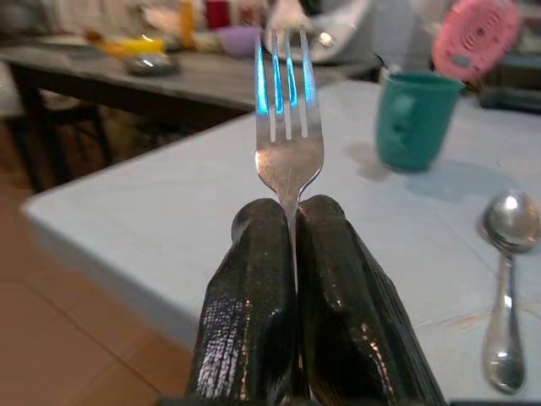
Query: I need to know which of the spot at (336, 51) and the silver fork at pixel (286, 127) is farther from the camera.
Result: the spot at (336, 51)
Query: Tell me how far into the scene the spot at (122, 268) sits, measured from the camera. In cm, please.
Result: 23.3 centimetres
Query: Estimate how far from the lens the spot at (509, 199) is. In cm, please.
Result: 28.5 centimetres
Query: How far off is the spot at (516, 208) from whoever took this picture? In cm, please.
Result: 27.5 centimetres
